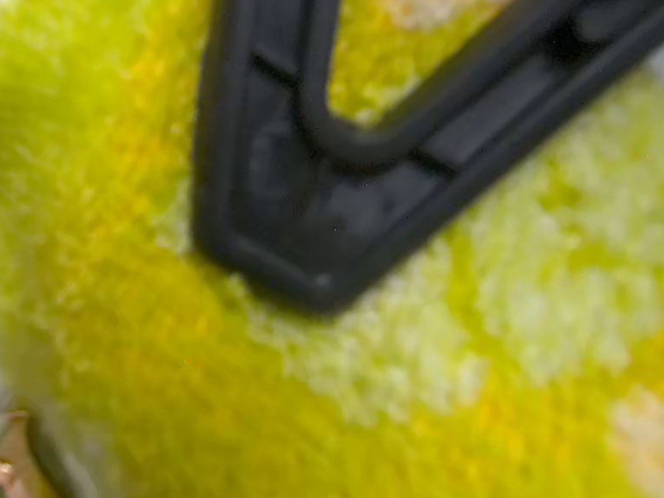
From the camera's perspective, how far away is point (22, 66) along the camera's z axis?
0.047m

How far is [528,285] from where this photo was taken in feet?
0.172

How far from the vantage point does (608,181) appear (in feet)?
0.186

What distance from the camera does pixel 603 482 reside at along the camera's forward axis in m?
0.049

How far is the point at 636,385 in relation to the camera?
0.052m

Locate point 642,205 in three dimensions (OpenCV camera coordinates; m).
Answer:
(0.025, -0.004, 0.056)

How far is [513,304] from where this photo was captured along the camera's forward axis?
0.169 feet

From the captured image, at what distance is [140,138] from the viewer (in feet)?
0.159

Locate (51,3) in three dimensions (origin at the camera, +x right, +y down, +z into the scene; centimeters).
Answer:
(-2.5, -2.1, 4.7)

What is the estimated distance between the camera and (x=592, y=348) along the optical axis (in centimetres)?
5.2

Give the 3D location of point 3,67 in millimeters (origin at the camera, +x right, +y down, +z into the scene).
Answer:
(-29, -15, 46)

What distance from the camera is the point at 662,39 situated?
0.172ft
